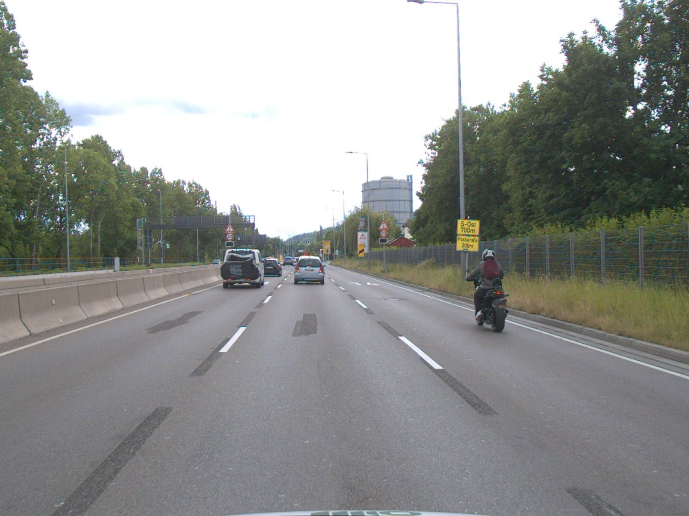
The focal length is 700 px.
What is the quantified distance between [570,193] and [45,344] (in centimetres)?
3235

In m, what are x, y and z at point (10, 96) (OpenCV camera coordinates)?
(-22.36, -10.36, 46.07)

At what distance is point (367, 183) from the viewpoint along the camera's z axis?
68.2m

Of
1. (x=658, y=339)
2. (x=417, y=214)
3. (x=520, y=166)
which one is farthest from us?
(x=417, y=214)

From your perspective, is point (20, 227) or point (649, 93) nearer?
point (649, 93)

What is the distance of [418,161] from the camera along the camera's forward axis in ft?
217

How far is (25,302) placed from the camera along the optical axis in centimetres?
1310

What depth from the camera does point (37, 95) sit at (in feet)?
181

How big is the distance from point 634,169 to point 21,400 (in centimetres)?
3841

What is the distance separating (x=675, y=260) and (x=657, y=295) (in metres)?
5.16

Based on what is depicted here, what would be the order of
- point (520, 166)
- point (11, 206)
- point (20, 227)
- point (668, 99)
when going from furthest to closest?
1. point (20, 227)
2. point (11, 206)
3. point (520, 166)
4. point (668, 99)

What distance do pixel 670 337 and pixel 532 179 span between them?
101ft

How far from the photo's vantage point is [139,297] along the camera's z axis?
2204 centimetres

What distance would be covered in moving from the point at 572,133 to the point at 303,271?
15865 millimetres

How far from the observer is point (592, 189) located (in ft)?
114

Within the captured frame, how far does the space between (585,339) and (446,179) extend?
165ft

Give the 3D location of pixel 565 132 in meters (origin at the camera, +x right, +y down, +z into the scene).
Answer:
(12.34, -6.71, 39.14)

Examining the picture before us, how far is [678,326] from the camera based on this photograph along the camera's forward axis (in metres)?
12.3

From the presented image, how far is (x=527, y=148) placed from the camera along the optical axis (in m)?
39.9

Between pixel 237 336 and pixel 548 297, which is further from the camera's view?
pixel 548 297

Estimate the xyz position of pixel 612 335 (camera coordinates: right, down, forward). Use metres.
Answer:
(5.03, 1.39, 13.15)

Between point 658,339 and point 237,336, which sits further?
point 237,336

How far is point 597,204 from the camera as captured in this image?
34.7 meters
